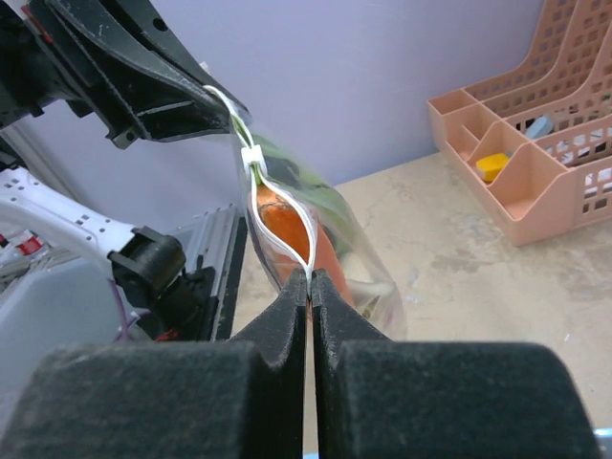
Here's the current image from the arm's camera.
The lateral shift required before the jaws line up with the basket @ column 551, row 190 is 268 millimeters right.
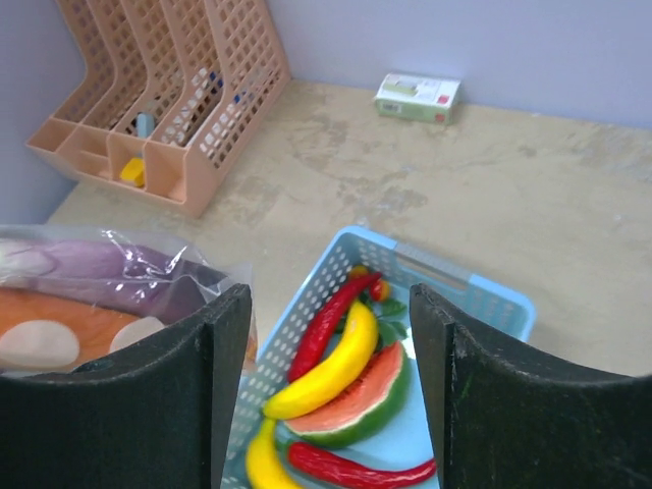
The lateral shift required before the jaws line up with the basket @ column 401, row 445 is 70 millimeters right.
